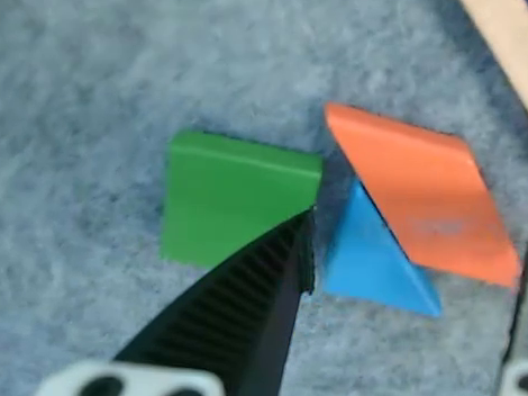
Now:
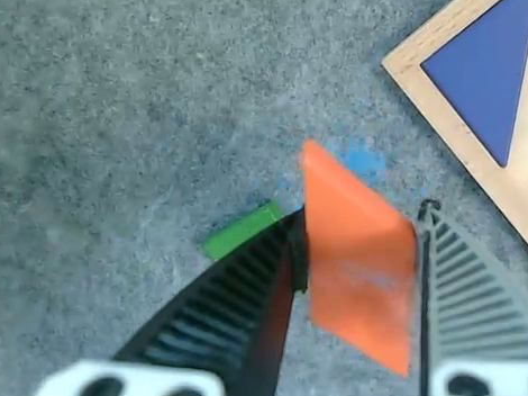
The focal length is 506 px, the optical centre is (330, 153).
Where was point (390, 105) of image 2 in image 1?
[421, 15]
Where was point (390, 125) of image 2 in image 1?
[417, 50]
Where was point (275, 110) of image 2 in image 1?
[215, 16]
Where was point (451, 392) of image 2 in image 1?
on the gripper
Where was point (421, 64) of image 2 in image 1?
out of view
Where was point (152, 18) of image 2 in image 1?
out of view
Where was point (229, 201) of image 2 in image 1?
[139, 165]
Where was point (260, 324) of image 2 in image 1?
on the gripper
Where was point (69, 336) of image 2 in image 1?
out of view
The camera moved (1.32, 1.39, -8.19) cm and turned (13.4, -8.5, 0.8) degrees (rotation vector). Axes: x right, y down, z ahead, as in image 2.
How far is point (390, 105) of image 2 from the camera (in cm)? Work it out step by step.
In image 1: (421, 15)
Lens distortion: small
Without the rotation = (421, 15) rotated by (-13.4, 8.5, -0.8) degrees = (496, 132)
Shift in x = 496 - 390 = 106 px
Pixels from centre = 496 - 330 = 166 px
Depth = (focal length * move right - pixels from centre * move ahead) / shift = (506 * 1.32 - 166 * (-8.19)) / 106 = (667.92 - (-1359.54)) / 106 = 2027.46 / 106 = 19.1 cm
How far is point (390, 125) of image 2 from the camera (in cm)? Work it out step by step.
In image 1: (417, 50)
Lens distortion: small
Without the rotation = (417, 50) rotated by (-13.4, 8.5, -0.8) degrees = (494, 167)
Shift in x = 494 - 390 = 104 px
Pixels from centre = 494 - 330 = 164 px
Depth = (focal length * move right - pixels from centre * move ahead) / shift = (506 * 1.32 - 164 * (-8.19)) / 104 = (667.92 - (-1343.16)) / 104 = 2011.08 / 104 = 19.3 cm
